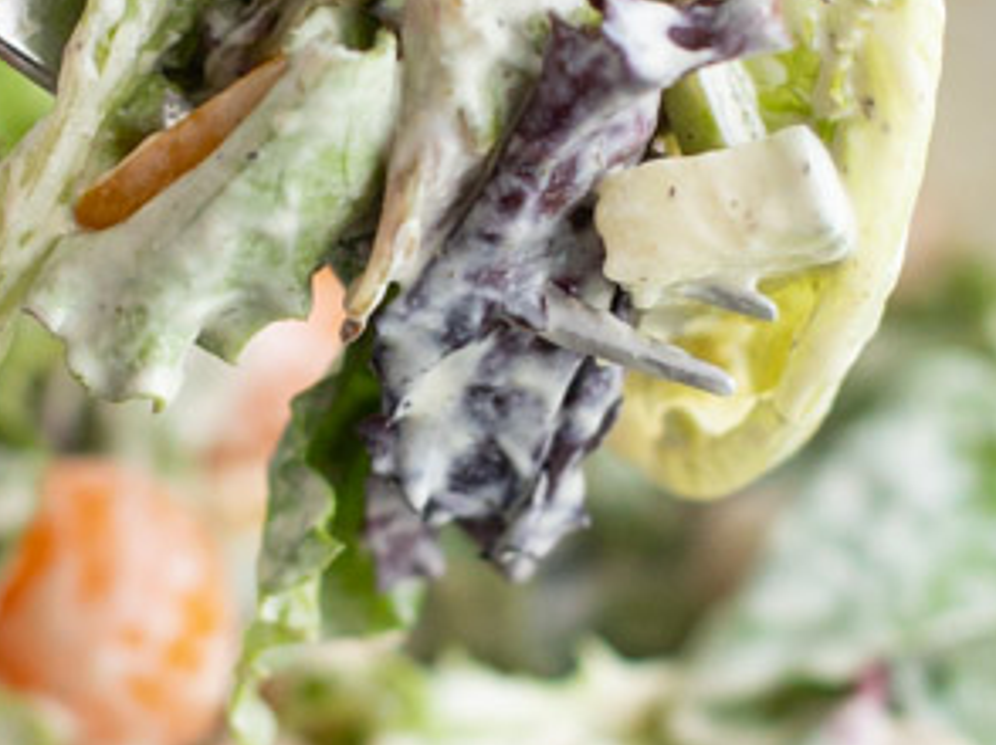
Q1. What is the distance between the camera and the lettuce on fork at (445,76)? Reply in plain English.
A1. The lettuce on fork at (445,76) appears at a camera distance of 35.8 cm.

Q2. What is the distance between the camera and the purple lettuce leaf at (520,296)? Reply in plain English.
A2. The purple lettuce leaf at (520,296) appears at a camera distance of 36.5 cm.

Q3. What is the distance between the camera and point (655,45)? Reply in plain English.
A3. Point (655,45) appears at a camera distance of 35.5 cm.

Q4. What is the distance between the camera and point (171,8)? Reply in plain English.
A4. Point (171,8) appears at a camera distance of 37.4 cm.

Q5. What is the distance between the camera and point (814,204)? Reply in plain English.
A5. Point (814,204) appears at a camera distance of 35.6 cm.

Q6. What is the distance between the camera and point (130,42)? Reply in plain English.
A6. Point (130,42) appears at a camera distance of 37.0 cm.

